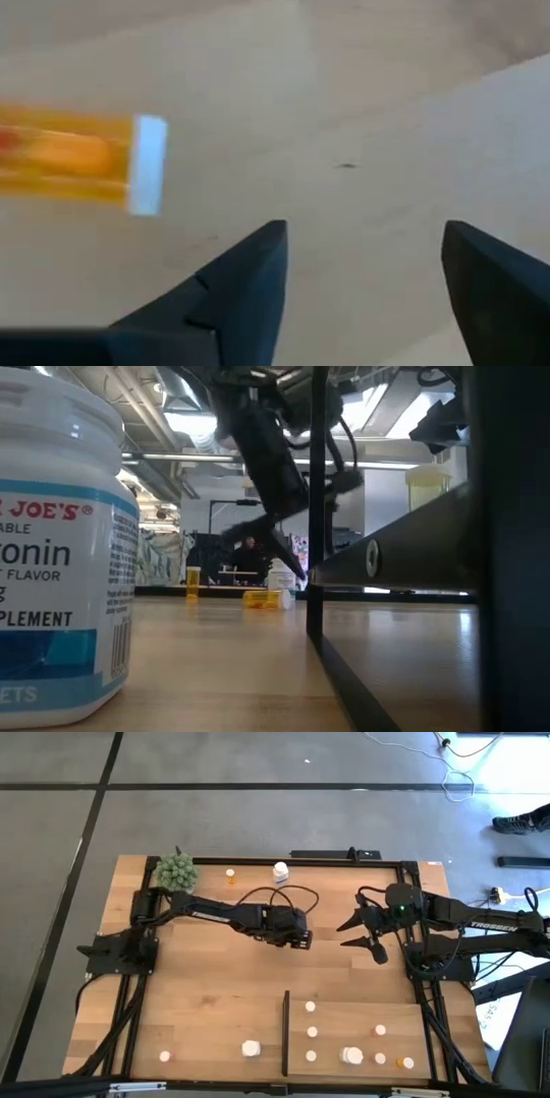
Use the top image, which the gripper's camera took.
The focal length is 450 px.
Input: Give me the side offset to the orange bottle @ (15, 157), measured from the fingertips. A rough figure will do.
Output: Should be 9 cm to the left.
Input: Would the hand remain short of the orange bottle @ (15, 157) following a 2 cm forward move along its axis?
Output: no
